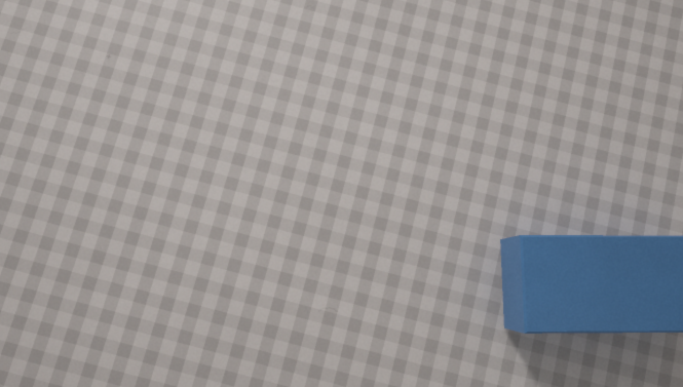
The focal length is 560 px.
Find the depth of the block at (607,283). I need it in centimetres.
It's 20.1 centimetres away.
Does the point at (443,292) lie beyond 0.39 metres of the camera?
No
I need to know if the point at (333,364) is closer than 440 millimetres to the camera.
Yes
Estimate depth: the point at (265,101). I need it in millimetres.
About 230 millimetres from the camera.
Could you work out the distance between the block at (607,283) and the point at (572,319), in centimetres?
It comes to 1.9 centimetres.
